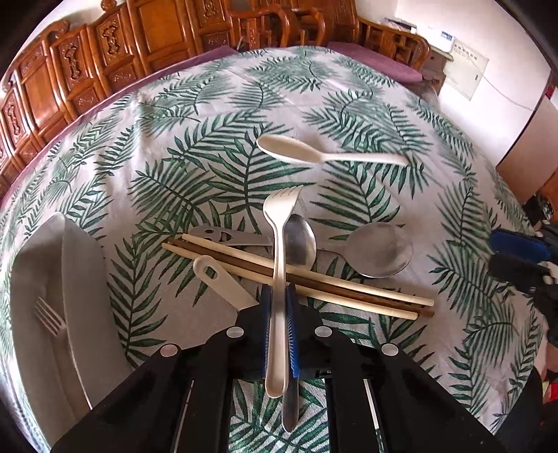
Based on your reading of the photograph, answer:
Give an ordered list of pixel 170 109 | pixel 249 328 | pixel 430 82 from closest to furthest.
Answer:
pixel 249 328
pixel 170 109
pixel 430 82

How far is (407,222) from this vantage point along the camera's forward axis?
0.531ft

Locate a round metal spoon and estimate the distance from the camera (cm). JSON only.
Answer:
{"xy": [380, 248], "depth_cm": 14.6}

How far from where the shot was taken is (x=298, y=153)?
180 mm

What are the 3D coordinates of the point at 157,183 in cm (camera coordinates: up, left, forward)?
(5.2, 11.6, 17.8)

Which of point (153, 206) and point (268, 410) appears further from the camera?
point (153, 206)

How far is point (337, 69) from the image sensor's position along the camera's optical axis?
318 millimetres

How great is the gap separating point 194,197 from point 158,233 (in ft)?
0.140

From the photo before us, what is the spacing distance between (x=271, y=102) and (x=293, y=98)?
0.033 metres

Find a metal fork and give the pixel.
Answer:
(48, 316)

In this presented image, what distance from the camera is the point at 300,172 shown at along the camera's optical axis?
0.182 meters

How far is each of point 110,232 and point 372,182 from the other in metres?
0.248

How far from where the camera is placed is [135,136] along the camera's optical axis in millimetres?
218

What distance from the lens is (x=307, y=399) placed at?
10.5 centimetres

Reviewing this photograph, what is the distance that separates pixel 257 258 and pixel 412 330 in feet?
0.404

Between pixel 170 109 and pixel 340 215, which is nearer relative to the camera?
pixel 340 215

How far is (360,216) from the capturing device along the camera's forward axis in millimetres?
163

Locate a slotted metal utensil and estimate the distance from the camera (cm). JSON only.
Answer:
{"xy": [216, 235], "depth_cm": 15.2}

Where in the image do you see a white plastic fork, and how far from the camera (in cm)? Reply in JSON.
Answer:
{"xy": [279, 223], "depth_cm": 14.0}

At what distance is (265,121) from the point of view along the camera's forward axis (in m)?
0.219

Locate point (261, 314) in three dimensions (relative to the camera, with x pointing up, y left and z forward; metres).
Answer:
(-0.035, 0.008, 0.093)

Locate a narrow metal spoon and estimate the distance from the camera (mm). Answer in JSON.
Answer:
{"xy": [300, 240], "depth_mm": 142}

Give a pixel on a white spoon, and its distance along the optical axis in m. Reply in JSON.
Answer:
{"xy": [296, 152], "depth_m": 0.179}
